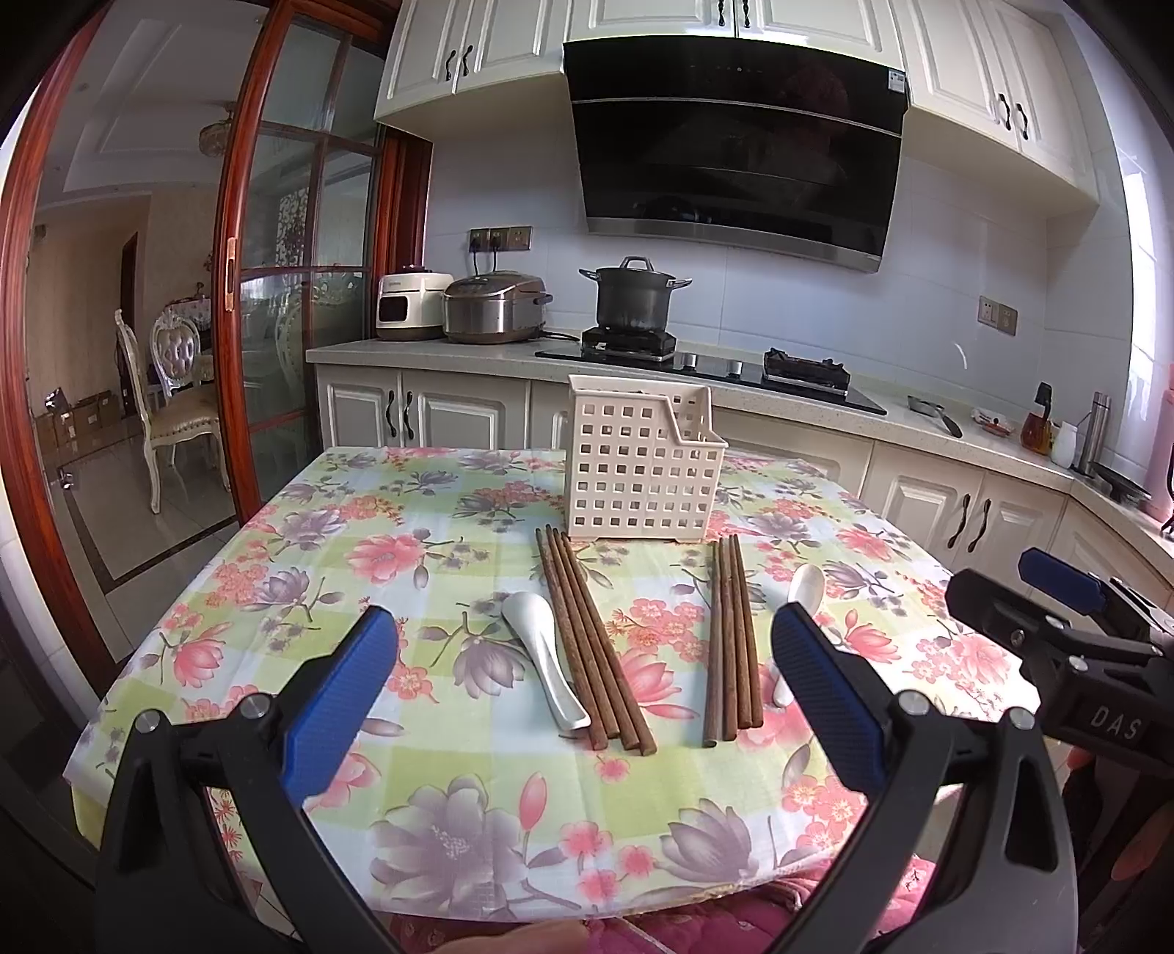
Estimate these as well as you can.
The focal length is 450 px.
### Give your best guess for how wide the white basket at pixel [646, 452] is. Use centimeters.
14.5

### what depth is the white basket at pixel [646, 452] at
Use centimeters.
40.8

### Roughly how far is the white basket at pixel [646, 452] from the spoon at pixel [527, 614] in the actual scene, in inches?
7.2

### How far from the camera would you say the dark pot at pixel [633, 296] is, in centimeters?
104.7

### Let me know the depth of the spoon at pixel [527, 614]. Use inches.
12.1

